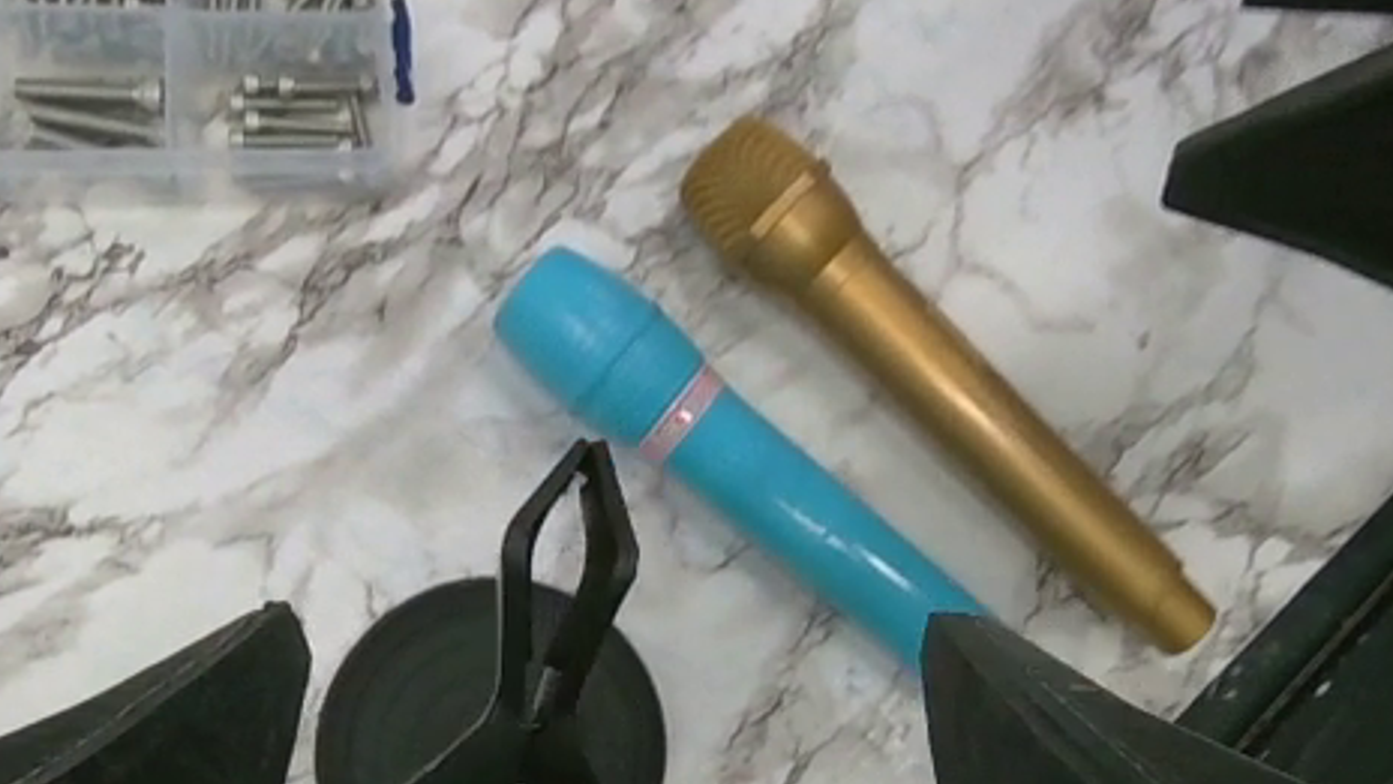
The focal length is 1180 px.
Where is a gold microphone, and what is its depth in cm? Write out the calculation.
Pixel: (767, 199)
Endpoints: (710, 145), (1200, 636)
Apparent size = sqrt((1200 - 710)^2 + (636 - 145)^2) = 694 px
Actual size: about 23.1 cm
Distance = focal length * actual size / apparent size = 1180 * 23.1 / 694 = 39.3 cm
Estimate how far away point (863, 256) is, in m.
0.384
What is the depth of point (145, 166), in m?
0.380
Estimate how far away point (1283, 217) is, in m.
0.204
